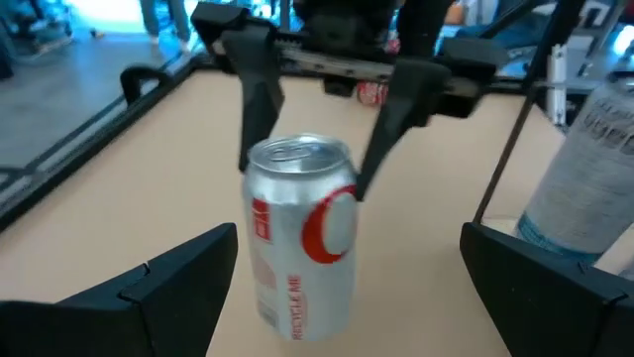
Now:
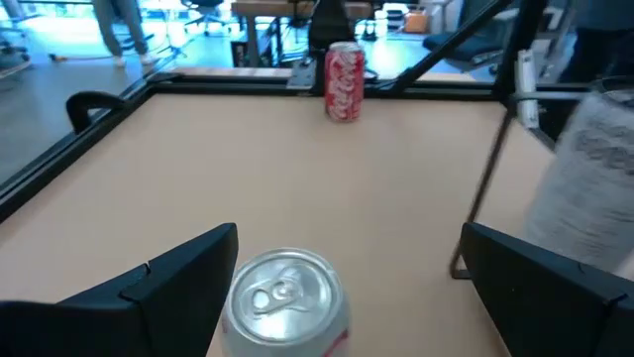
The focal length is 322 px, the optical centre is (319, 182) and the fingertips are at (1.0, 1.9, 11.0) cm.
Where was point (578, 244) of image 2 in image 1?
[578, 212]
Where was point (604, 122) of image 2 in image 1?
[607, 106]
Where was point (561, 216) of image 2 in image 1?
[565, 188]
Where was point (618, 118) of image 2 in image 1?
[621, 103]
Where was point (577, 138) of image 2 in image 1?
[582, 121]
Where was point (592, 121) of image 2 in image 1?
[597, 105]
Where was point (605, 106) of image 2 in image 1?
[612, 93]
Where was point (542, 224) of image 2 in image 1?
[548, 194]
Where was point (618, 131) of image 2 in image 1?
[619, 115]
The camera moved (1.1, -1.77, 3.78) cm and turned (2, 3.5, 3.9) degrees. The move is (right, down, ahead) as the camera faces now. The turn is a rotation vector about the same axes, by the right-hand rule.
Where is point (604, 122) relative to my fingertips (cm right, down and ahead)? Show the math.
Match in image 1: (607, 106)
Lens distortion: small
With the camera's turn undone = (607, 106) rotated by (-2, -3.5, -3.9) degrees = (566, 104)
Disparity in x = 566 - 604 = -38 px
Pixels from centre = 566 - 319 = 247 px
Depth = (focal length * move right - pixels from centre * move ahead) / disparity = (322 * 1.1 - 247 * 3.78) / (-38) = (354.2 - 933.66) / (-38) = -579.46 / (-38) = 15.2 cm
Right of the camera ≈ 13.6 cm
Down from the camera ≈ -2.9 cm
Offset = (right, down, depth) - fingertips = (13.6, -2.9, 15.2) - (1.0, 1.9, 11.0) = (12.6, -4.8, 4.2) cm
Would closing now pinch that exact spot? no
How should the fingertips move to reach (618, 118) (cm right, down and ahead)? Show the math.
Match in image 1: (621, 103)
Lens distortion: small
With the camera's turn undone = (621, 103) rotated by (-2, -3.5, -3.9) degrees = (578, 100)
Disparity in x = 578 - 618 = -40 px
Pixels from centre = 578 - 319 = 259 px
Depth = (focal length * move right - pixels from centre * move ahead) / disparity = (322 * 1.1 - 259 * 3.78) / (-40) = (354.2 - 979.02) / (-40) = -624.82 / (-40) = 15.6 cm
Right of the camera ≈ 14.7 cm
Down from the camera ≈ -3.1 cm
Offset = (right, down, depth) - fingertips = (14.7, -3.1, 15.6) - (1.0, 1.9, 11.0) = (13.7, -5.0, 4.6) cm
Would closing now pinch that exact spot? no
